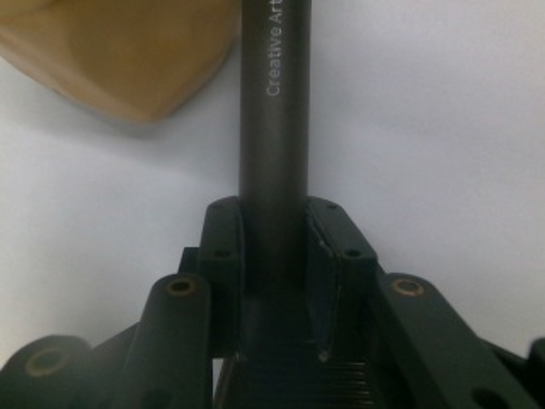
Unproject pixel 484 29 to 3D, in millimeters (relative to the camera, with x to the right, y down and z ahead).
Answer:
(64, -53, 117)

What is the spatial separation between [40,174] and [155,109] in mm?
55

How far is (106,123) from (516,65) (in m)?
0.131

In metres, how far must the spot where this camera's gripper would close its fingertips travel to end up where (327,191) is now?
0.022

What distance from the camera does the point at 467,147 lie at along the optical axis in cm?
11.5

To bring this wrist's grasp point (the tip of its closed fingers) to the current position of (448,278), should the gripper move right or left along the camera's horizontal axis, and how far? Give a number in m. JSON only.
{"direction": "right", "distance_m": 0.053}

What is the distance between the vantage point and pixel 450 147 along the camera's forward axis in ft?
0.380

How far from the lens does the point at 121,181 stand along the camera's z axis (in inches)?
4.83

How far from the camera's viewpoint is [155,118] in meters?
0.112

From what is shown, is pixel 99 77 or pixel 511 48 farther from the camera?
pixel 511 48

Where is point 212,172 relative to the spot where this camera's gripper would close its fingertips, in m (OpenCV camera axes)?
(-0.018, -0.017, 0.008)

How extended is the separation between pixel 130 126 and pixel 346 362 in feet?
0.324

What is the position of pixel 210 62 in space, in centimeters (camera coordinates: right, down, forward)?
(-1.9, -4.2, 10.7)

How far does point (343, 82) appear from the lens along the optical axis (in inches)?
4.71

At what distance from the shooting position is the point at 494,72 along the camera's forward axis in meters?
0.116

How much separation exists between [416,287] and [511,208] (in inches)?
2.48

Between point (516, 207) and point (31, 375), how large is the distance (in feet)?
0.410

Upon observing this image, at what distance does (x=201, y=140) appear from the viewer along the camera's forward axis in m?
0.121

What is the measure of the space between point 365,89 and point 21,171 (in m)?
0.122

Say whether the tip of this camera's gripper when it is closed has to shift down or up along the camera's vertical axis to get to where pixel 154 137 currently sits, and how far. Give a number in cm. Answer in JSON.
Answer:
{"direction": "up", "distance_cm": 2.9}

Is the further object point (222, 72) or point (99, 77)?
point (222, 72)

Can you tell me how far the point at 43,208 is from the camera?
0.124 metres

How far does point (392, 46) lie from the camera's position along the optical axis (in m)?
0.119

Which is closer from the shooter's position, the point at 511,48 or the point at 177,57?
the point at 177,57

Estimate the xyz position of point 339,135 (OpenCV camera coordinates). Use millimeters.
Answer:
(21, -22, 118)
